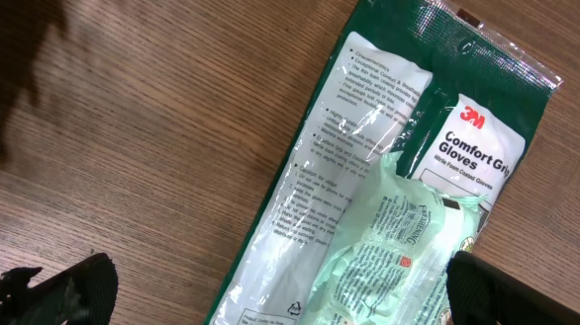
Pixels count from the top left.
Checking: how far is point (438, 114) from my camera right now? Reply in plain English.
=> Along the camera's viewing axis, point (438, 114) is 18.5 centimeters out.
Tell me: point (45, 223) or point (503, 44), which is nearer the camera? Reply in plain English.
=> Of point (45, 223) and point (503, 44), the lower depth value goes to point (45, 223).
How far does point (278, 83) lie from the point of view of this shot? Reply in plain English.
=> Seen from the camera, point (278, 83) lies at a depth of 17.8 centimeters.
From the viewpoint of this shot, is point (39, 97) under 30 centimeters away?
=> yes
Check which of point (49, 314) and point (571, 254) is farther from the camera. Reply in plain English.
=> As for point (49, 314) and point (571, 254), the farther away is point (571, 254).
